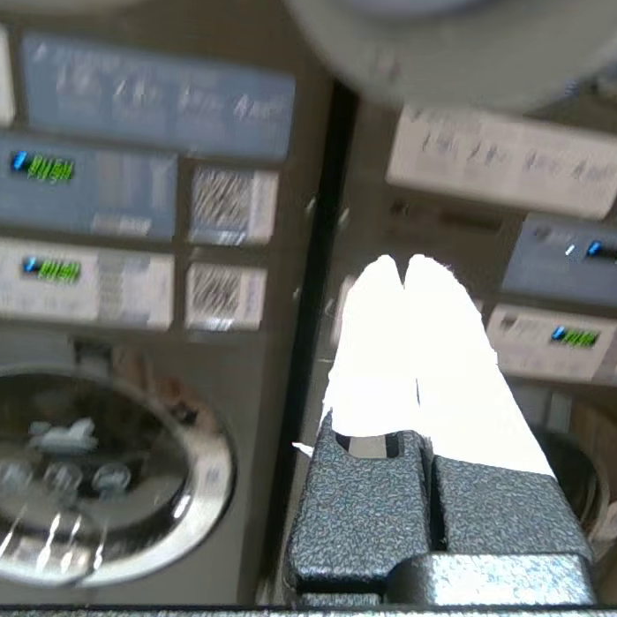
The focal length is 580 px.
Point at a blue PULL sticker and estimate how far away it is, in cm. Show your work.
Pixel: (194, 106)
Endpoints: (24, 78), (291, 121)
Size in pixels = sqrt((291 - 24)**2 + (121 - 78)**2) = 270 px
True size ~ 28.4 cm
Distance from the camera = focal length * true size / size in pixels = 580 * 28.4 / 270 = 61.0 cm
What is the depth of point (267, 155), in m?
0.685
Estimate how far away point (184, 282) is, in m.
0.752
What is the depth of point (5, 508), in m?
0.943
